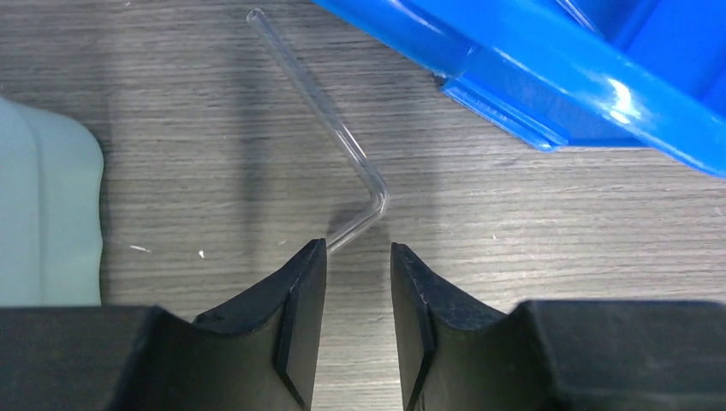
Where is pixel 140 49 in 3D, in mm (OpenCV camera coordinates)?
(-92, -65, 152)

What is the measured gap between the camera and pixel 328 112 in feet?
0.51

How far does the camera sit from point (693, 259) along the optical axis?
16.0cm

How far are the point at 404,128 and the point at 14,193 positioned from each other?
0.13 metres

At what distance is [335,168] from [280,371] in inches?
3.96

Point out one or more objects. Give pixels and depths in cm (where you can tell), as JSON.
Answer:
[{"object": "thin clear glass tube", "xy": [343, 145]}, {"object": "blue tray", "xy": [548, 68], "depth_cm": 7.0}]

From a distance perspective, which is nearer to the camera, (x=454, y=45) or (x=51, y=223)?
(x=454, y=45)

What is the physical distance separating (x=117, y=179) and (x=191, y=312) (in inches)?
2.66

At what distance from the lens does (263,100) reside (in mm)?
154

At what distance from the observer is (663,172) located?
0.15 meters

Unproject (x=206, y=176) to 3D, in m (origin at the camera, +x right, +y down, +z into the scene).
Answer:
(-0.067, -0.013, 0.159)

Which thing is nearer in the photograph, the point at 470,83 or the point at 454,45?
the point at 454,45

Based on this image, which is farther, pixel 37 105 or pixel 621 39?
pixel 37 105

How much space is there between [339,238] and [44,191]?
105 mm

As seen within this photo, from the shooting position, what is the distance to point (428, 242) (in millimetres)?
161

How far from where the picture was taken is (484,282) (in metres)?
0.16

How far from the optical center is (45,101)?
15.6 centimetres

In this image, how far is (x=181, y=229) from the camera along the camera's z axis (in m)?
0.16
